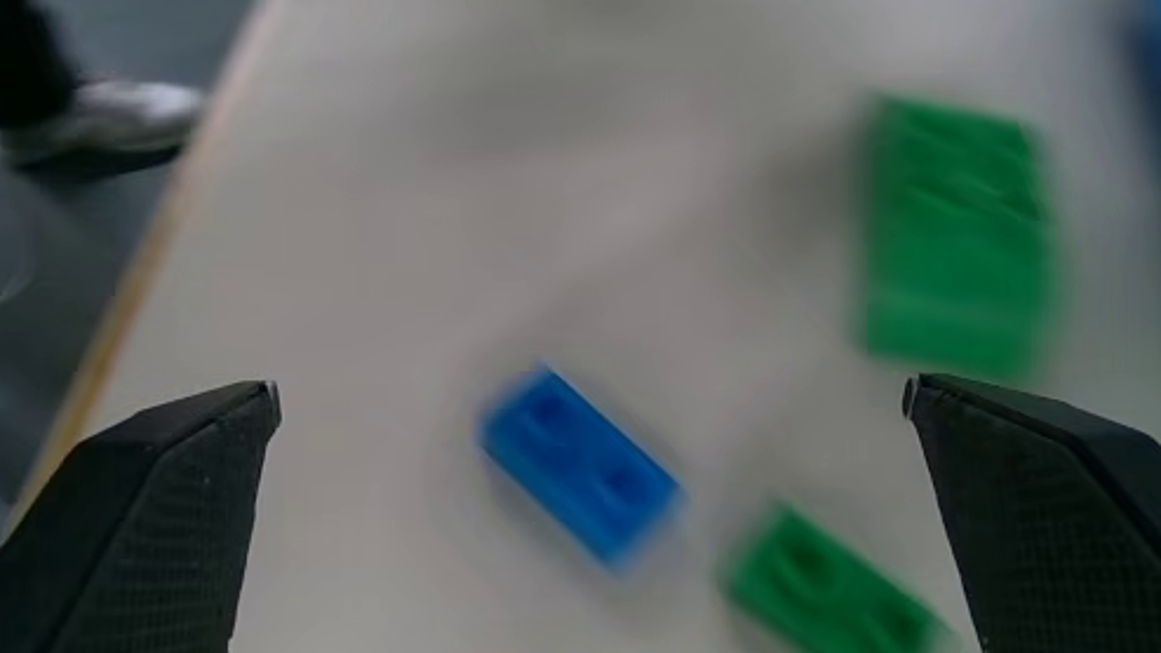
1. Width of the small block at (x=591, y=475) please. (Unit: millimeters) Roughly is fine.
17
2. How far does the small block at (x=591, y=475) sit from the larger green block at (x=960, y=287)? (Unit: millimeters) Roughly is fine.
77
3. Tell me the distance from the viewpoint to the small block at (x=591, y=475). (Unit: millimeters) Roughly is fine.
151
